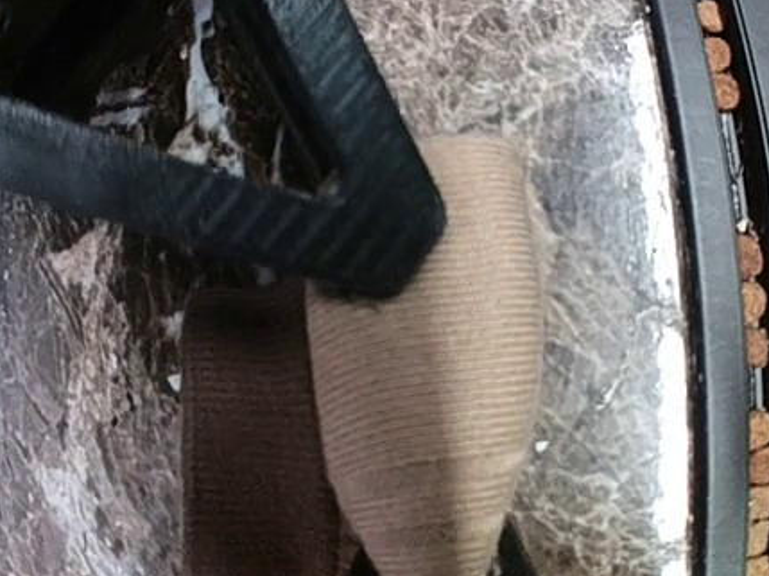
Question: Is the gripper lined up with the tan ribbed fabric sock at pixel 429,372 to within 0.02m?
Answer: No.

